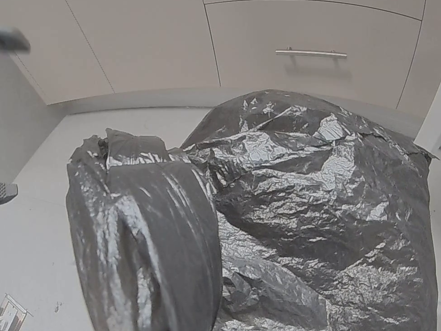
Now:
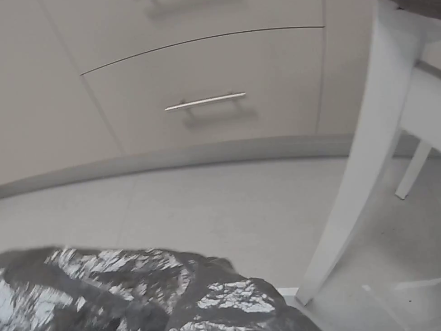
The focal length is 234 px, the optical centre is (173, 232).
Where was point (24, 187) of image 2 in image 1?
[103, 105]
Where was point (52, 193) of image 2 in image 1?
[132, 114]
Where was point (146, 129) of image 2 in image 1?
[249, 66]
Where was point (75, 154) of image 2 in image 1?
[172, 77]
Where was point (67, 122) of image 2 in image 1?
[175, 44]
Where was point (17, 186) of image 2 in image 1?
[96, 104]
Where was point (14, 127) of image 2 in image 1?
[118, 41]
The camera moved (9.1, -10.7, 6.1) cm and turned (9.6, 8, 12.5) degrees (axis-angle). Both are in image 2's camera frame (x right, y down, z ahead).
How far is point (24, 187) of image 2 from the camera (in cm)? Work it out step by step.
In image 1: (103, 105)
Lens distortion: too large to triangulate
Depth ≈ 82.7 cm
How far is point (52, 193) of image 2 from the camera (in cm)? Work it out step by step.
In image 1: (132, 114)
Lens distortion: too large to triangulate
Depth ≈ 78.4 cm
